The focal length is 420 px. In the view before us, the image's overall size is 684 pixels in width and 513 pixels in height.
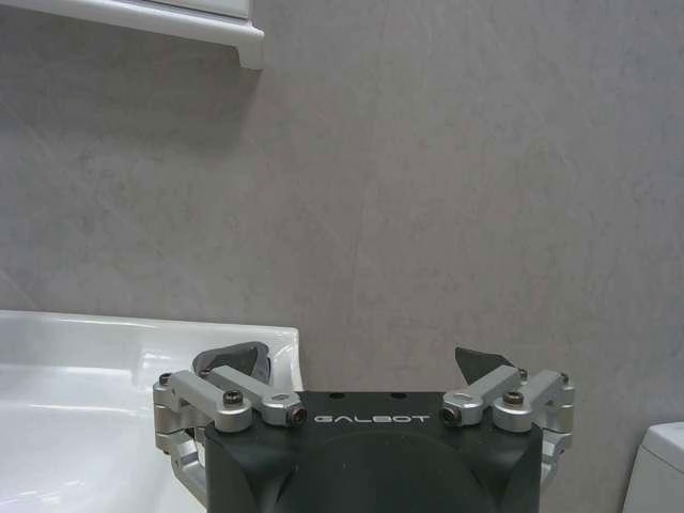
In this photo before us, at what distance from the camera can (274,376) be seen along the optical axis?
568 millimetres

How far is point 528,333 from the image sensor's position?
714 mm

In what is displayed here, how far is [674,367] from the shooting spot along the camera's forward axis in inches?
30.43

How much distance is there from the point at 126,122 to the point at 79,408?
36.7 cm

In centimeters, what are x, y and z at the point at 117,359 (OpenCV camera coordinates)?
(-30.4, 14.0, 57.5)

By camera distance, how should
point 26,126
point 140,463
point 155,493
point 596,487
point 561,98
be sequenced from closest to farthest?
1. point 155,493
2. point 140,463
3. point 26,126
4. point 561,98
5. point 596,487

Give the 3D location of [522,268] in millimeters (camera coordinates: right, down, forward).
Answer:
(308, 16, 689)

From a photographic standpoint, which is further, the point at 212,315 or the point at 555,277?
the point at 555,277

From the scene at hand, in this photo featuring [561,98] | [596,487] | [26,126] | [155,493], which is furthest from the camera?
[596,487]

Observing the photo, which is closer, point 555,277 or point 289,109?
point 289,109

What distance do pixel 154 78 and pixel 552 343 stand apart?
2.462ft

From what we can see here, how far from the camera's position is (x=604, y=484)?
0.80m

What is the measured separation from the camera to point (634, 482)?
2.545 ft

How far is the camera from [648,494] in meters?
0.75

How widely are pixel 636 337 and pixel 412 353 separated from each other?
42.5 cm

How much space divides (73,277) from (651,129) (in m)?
0.93

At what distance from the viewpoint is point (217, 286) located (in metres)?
0.61

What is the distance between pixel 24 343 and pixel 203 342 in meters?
0.23

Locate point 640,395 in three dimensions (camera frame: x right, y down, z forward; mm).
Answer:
(572, 257, 774)

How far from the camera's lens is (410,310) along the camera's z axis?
0.67m

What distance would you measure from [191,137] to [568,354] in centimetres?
71.5

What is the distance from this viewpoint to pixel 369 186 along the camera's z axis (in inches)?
24.56

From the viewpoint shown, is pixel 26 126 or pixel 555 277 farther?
pixel 555 277
